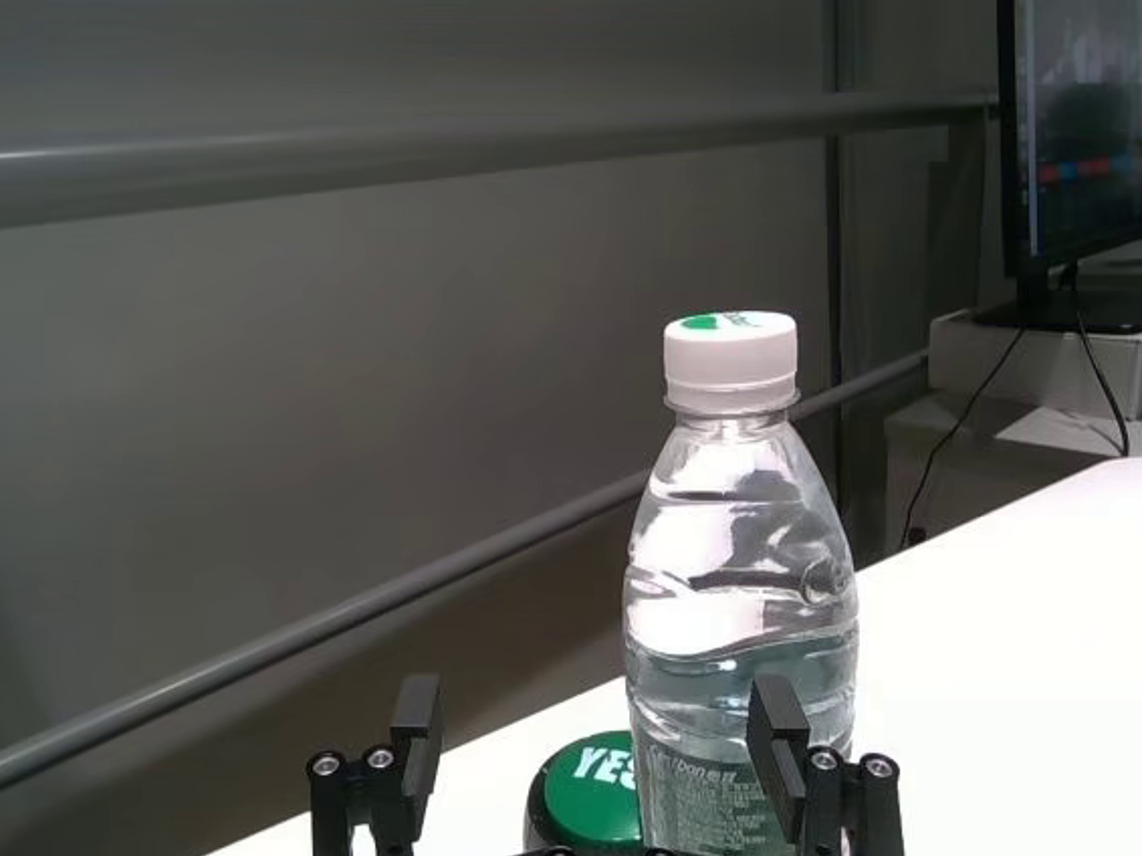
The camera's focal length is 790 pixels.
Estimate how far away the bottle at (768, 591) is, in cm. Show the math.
Real size ~ 5.9 cm
Edges: (624, 591), (854, 591)
Apparent size = 854 - 624 = 230 px
Distance from the camera = focal length * real size / apparent size = 790 * 5.9 / 230 = 20.3 cm
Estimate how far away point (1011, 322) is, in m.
1.025
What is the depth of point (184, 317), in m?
0.678
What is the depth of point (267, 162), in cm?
49.5
